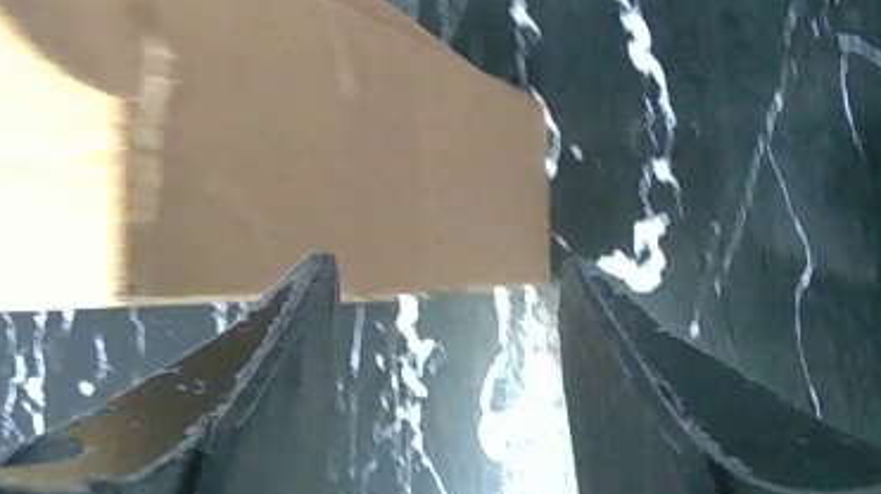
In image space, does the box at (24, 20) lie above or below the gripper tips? Above.
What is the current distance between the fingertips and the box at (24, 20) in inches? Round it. 3 in.
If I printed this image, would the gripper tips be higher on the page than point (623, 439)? Yes.
